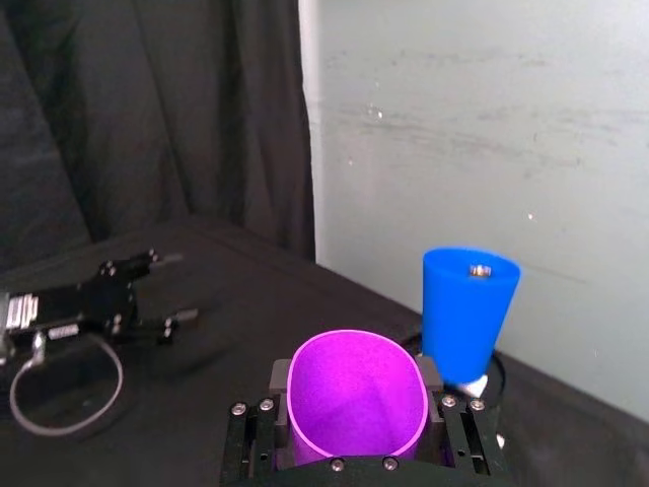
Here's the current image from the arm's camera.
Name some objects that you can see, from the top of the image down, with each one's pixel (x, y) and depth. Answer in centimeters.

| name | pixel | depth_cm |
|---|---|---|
| black curtain | [118, 117] | 72.9 |
| blue cup | [467, 293] | 24.0 |

